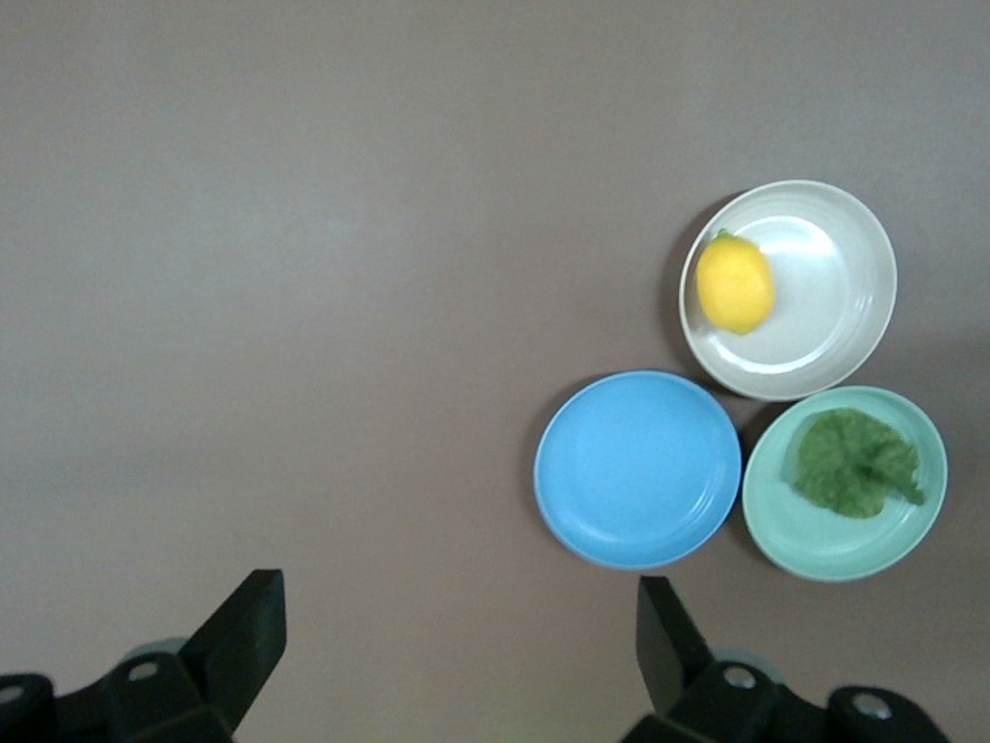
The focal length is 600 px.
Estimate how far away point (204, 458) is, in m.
0.594
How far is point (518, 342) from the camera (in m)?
0.575
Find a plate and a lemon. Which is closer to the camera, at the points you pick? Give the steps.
Plate: pixel (638, 471), depth ≈ 59.2 cm
Lemon: pixel (733, 274), depth ≈ 50.3 cm
Depths: 50.3 < 59.2
Closer to the camera: lemon
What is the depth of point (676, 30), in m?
0.525
